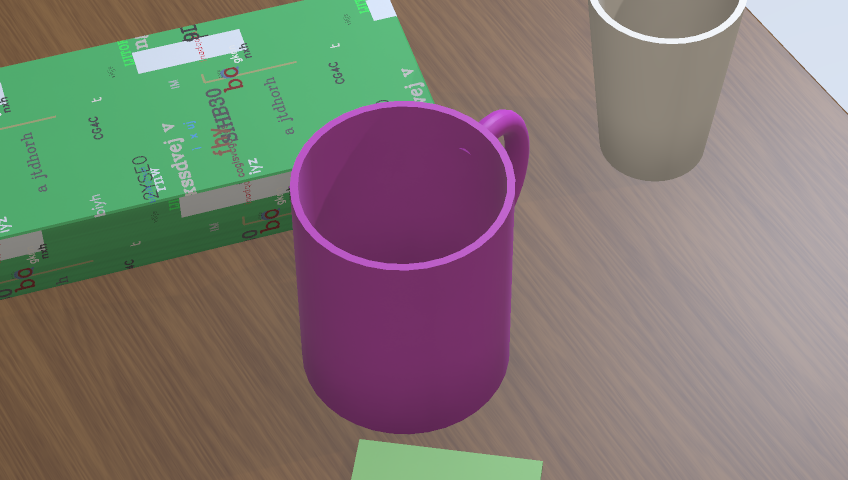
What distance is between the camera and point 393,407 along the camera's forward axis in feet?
3.053

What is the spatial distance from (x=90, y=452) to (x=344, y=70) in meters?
0.199

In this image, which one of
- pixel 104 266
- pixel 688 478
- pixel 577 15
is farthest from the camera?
pixel 577 15

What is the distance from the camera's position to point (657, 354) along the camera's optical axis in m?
0.968

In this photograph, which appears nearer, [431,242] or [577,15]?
[431,242]

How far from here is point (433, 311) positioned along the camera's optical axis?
887 millimetres

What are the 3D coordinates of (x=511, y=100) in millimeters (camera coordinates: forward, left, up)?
(1059, -39, 61)

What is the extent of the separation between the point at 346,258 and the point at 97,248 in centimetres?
15.4

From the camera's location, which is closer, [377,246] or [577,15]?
[377,246]

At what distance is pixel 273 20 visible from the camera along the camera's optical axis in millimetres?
1038

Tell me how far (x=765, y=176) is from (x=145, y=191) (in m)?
0.265

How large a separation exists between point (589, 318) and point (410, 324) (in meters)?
0.116

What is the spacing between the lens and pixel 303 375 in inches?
37.90

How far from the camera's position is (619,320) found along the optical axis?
0.980m

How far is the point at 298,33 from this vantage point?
1032 mm

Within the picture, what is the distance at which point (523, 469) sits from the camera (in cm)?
92.7

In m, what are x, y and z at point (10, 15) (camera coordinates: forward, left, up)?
(1.095, 0.188, 0.102)
